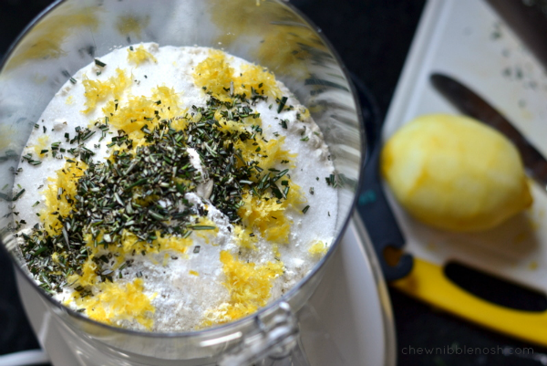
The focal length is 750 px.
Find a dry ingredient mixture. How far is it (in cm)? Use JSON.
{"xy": [174, 191], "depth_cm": 33.4}
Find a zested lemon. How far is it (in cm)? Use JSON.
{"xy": [455, 172], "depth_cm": 42.9}
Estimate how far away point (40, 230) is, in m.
0.347
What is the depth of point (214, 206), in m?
0.341
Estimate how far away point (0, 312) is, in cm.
45.4
